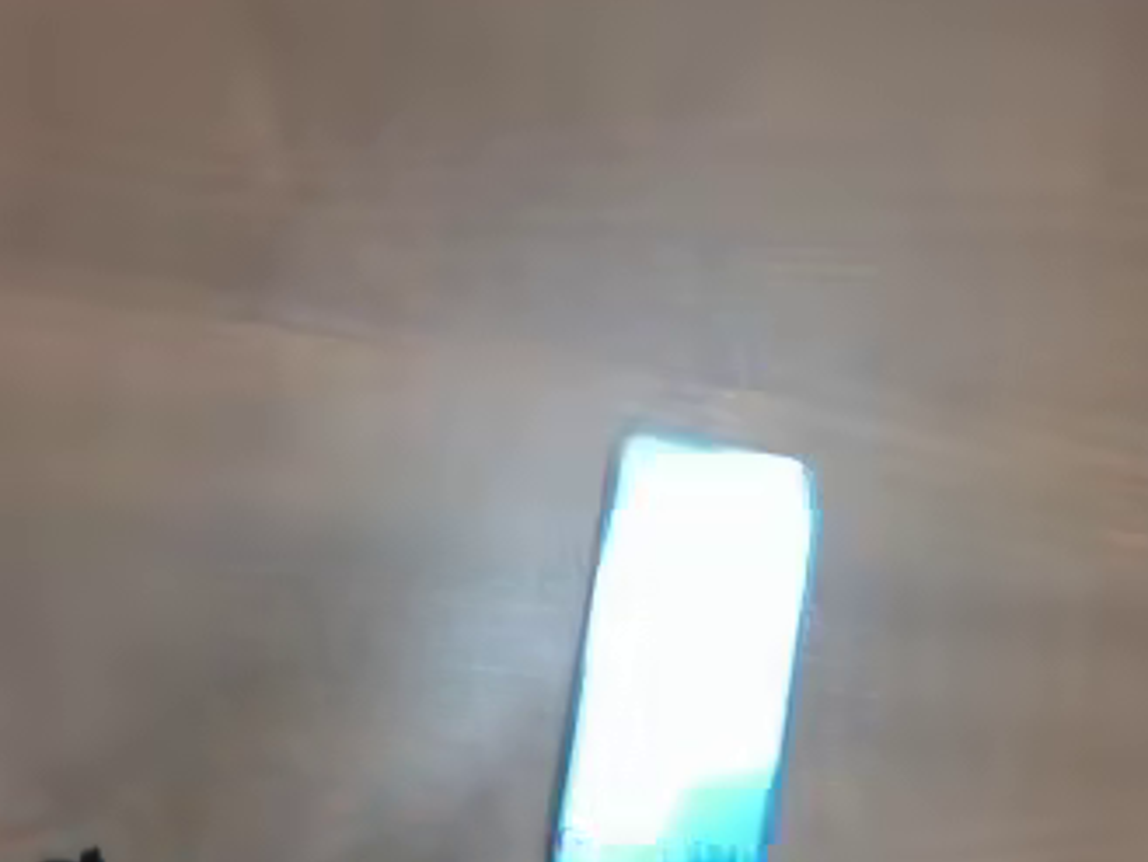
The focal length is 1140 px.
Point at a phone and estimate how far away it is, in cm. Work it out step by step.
Pixel: (713, 504)
Edge pixels: (580, 670), (791, 702)
Apparent size = √((791 − 580)² + (702 − 670)²) = 213 px
Physical size ≈ 7.6 cm
Depth = focal length × physical size ÷ apparent size = 1140 × 7.6 ÷ 213 = 40.7 cm
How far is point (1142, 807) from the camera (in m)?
0.440
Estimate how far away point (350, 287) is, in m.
0.395
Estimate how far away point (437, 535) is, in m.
0.393
